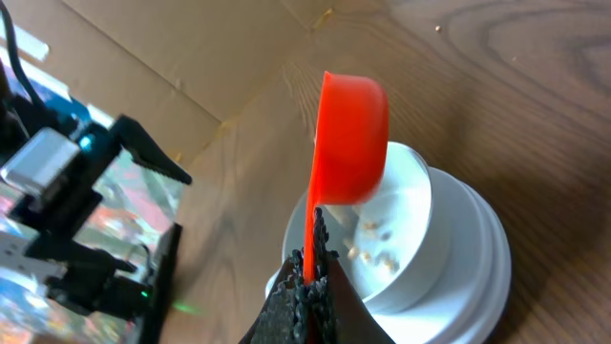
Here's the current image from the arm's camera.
Query: Quick sanity check: pixel (292, 191) more than 0.63 meters out from the camera?
1. No 2. Yes
Result: 1.
Query: Please report the distance between the lens and pixel (180, 76).
1. 0.91 meters 2. 0.27 meters 3. 0.14 meters 4. 0.49 meters
Result: 1.
Query: does pixel (128, 322) sit further than 1.2 meters away from the lens
1. Yes 2. No
Result: 2.
Query: What's the distance from my viewpoint to pixel (338, 57)?
1. 0.31 meters 2. 0.43 meters 3. 0.22 meters 4. 0.62 meters
Result: 4.
Query: What's the length of the vector from pixel (46, 131) to pixel (180, 76)?
1. 1.12 meters 2. 0.77 meters 3. 0.53 meters 4. 1.63 meters
Result: 2.
Query: What is the depth value of pixel (448, 78)?
1. 0.34 meters 2. 0.55 meters
Result: 1.
Query: farther from camera: pixel (46, 131) or pixel (534, 16)?
1. pixel (534, 16) 2. pixel (46, 131)
Result: 1.
